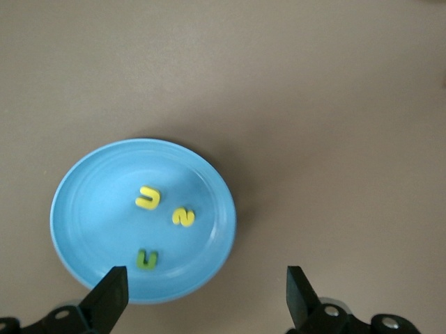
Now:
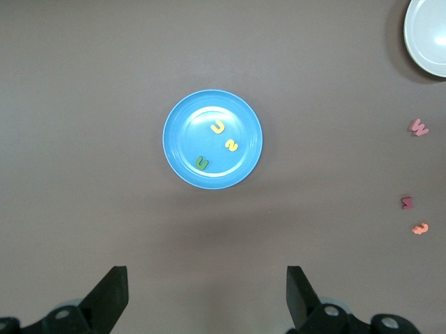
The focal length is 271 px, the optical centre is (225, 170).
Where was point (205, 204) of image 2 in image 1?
[180, 310]
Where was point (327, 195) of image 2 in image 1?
[353, 224]
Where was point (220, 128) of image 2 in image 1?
[153, 198]
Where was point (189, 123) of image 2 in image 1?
[97, 208]
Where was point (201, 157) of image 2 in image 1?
[143, 251]
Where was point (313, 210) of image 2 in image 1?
[339, 251]
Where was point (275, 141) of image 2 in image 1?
[250, 179]
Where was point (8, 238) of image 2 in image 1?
out of view
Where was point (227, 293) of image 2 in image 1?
out of view
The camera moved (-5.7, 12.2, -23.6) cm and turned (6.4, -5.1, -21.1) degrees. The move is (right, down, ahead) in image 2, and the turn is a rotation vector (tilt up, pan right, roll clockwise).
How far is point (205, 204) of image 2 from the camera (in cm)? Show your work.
Same point in image 1: (180, 310)
Lens distortion: small
Corrected for the turn = (180, 310) rotated by (-6.4, 5.1, 21.1) degrees = (147, 324)
Shift in y = 324 - 204 = 120 px
Pixels from centre = 324 - 170 = 154 px
Depth = (focal length · move down - pixels from centre · move ahead) / shift = (271 · 12.2 - 154 · (-23.6)) / 120 = (3306.2 - (-3634.4)) / 120 = 6940.6 / 120 = 57.8 cm
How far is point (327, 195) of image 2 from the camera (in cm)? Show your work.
Same point in image 1: (353, 224)
Lens distortion: small
Corrected for the turn = (353, 224) rotated by (-6.4, 5.1, 21.1) degrees = (352, 310)
Shift in y = 310 - 195 = 115 px
Pixels from centre = 310 - 170 = 140 px
Depth = (focal length · move down - pixels from centre · move ahead) / shift = (271 · 12.2 - 140 · (-23.6)) / 115 = (3306.2 - (-3304)) / 115 = 6610.2 / 115 = 57.5 cm
